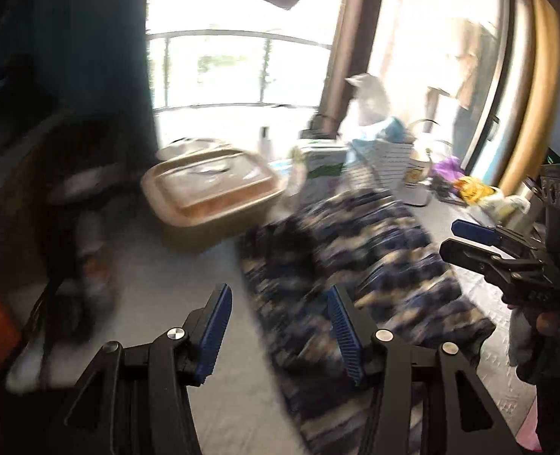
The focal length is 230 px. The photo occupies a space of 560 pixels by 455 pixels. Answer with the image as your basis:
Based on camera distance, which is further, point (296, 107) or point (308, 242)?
point (296, 107)

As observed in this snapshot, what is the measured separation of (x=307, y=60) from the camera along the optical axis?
5.070 feet

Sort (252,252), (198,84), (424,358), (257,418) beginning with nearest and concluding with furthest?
(424,358), (257,418), (252,252), (198,84)

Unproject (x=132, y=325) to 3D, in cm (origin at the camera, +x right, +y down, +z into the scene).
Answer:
(-13.3, 8.8, 16.4)

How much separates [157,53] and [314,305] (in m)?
1.715

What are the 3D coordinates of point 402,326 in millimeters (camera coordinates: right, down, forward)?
(121, 97, 189)

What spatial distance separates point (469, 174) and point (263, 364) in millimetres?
1137

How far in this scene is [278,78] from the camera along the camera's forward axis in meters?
1.584

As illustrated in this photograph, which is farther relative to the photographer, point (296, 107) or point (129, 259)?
point (296, 107)

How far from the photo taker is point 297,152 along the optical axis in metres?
0.271

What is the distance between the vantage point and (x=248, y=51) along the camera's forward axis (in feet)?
4.350

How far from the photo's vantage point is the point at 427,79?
126.0cm

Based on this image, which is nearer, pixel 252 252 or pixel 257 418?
pixel 257 418

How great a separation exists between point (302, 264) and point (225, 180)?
12.5cm

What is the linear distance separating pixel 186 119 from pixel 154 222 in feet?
4.855

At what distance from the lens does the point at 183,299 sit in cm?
19.7

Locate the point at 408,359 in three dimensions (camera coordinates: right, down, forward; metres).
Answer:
(0.042, 0.043, 0.058)

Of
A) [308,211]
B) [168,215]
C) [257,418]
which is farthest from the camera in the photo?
[308,211]

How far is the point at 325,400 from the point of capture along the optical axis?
0.143 metres

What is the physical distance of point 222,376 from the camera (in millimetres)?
153

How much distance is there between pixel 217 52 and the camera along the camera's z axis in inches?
49.02

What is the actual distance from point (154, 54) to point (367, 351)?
1769mm

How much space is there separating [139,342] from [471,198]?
2.139 ft
